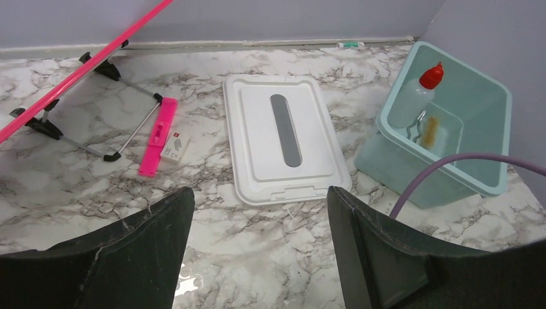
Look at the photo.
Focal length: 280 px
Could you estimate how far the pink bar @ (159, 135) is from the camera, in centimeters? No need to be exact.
48 centimeters
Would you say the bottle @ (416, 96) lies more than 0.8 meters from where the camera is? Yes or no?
No
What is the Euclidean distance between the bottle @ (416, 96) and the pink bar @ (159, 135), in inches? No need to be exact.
19 inches
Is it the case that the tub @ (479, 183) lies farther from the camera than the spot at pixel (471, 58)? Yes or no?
No
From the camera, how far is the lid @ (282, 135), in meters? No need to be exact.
0.53 meters
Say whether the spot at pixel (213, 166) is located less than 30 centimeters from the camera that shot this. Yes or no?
No
